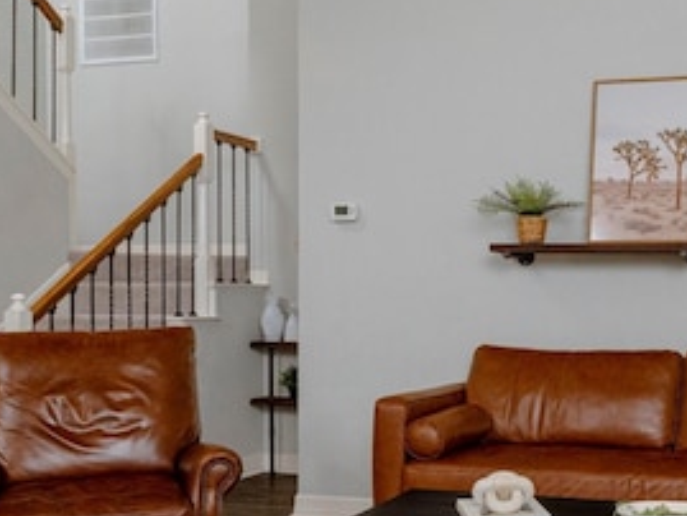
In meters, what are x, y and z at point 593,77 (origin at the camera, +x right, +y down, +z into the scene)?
(1.12, -0.80, 5.38)

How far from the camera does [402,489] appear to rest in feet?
14.8

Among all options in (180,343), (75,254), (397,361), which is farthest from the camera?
(75,254)

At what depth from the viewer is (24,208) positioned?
740 centimetres

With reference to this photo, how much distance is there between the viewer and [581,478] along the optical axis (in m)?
4.24

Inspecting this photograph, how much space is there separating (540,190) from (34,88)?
4049mm

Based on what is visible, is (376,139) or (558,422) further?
(376,139)

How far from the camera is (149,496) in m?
3.84

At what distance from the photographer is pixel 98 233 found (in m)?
9.08

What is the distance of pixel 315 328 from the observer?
5857mm

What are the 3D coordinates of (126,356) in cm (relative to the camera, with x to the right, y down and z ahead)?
(-78, 36, 441)

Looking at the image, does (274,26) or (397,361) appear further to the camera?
(274,26)

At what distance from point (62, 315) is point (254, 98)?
194cm

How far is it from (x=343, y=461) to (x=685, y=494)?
6.91ft

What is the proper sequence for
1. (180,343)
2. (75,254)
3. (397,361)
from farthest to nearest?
1. (75,254)
2. (397,361)
3. (180,343)

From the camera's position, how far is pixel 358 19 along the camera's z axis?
5848mm

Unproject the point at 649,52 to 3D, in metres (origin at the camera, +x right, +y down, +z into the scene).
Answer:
(1.35, -0.90, 5.29)

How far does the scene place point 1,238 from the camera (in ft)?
23.5

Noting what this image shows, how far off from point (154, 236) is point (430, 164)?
3.60 m

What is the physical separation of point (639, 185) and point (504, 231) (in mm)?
669

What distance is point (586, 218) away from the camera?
211 inches

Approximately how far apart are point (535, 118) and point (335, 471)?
1924 mm

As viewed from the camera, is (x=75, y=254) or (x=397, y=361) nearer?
(x=397, y=361)
